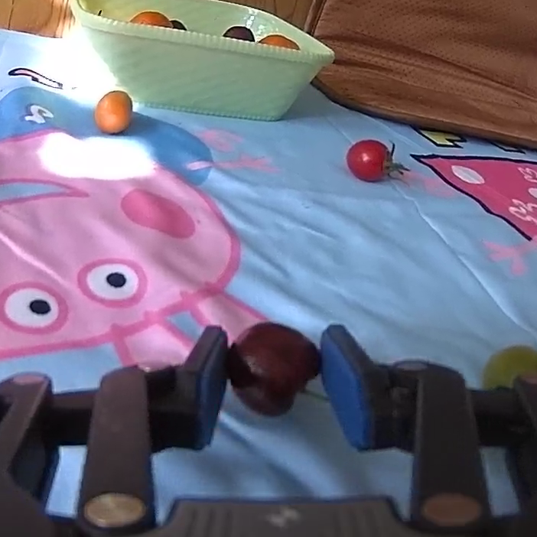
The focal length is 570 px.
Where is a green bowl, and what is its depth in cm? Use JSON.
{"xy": [193, 65], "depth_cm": 33.3}
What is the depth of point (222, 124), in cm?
35.0
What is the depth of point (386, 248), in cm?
27.3
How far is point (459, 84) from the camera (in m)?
0.62
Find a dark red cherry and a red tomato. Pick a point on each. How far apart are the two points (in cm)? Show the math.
Dark red cherry: at (271, 367), depth ~ 14.3 cm
Red tomato: at (369, 161), depth ~ 32.7 cm
Gap in the image plane ~ 8.6 cm
Depth gap = 32.7 - 14.3 = 18.4 cm
Distance = sqrt(gap in the image plane**2 + depth gap**2) = sqrt(8.6**2 + 18.4**2) = 20.3 cm
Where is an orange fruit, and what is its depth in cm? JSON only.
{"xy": [112, 112], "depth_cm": 29.1}
